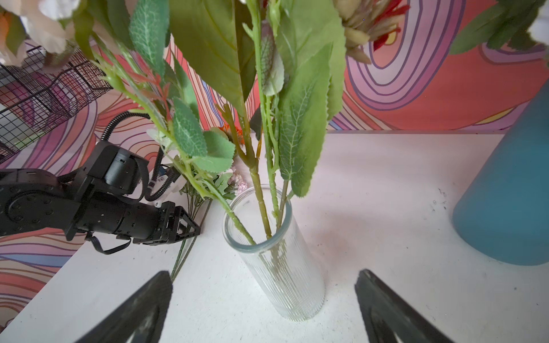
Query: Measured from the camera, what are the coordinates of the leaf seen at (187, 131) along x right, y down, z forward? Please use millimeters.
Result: (-47, -23, 120)
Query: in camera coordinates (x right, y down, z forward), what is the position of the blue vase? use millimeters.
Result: (279, 64, 241)
